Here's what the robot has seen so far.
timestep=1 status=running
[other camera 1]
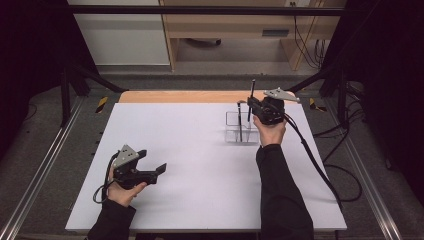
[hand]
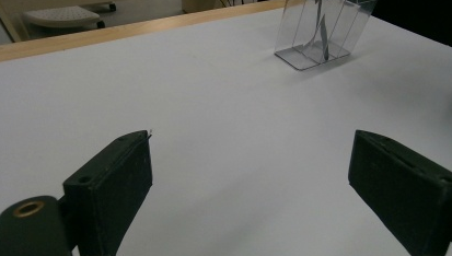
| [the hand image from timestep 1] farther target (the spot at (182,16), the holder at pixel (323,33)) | the spot at (182,16) |
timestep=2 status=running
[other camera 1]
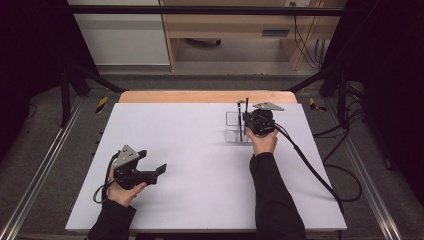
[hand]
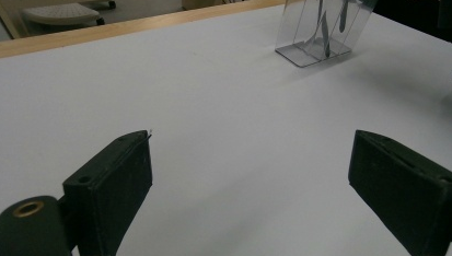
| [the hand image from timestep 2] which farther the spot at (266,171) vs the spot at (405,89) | the spot at (405,89) |
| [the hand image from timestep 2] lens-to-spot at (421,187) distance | 6.4 cm |
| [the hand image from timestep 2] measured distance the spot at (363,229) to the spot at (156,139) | 19.0 cm |
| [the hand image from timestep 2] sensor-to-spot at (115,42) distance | 34.4 cm |
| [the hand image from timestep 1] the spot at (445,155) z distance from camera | 24.6 cm |
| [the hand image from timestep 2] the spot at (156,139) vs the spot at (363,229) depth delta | 4.5 cm |
